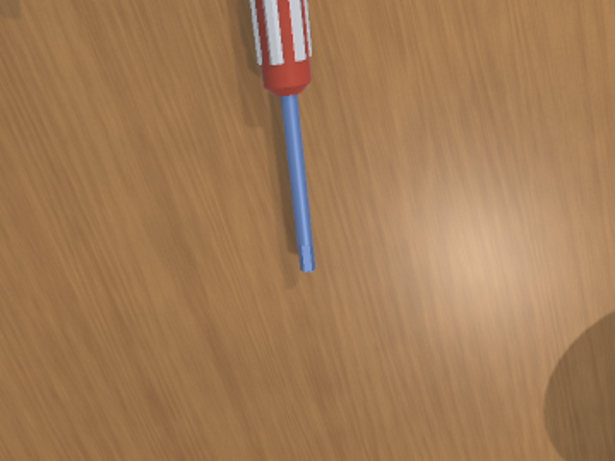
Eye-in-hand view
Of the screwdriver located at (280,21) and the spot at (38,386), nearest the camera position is the screwdriver located at (280,21).
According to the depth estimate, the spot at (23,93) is 0.216 metres from the camera.
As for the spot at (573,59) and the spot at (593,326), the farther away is the spot at (593,326).
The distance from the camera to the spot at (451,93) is 0.230 metres.
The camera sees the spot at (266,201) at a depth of 0.237 metres.
